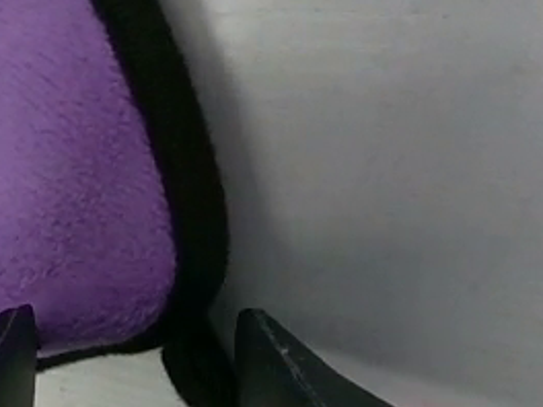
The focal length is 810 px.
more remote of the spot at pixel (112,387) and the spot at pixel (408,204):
The spot at pixel (112,387).
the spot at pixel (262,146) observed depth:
137 mm.
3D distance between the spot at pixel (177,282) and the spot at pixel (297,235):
23 mm.
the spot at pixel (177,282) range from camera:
146 mm.
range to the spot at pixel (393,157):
132 mm.
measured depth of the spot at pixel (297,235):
143 mm.
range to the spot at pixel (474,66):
123 mm.
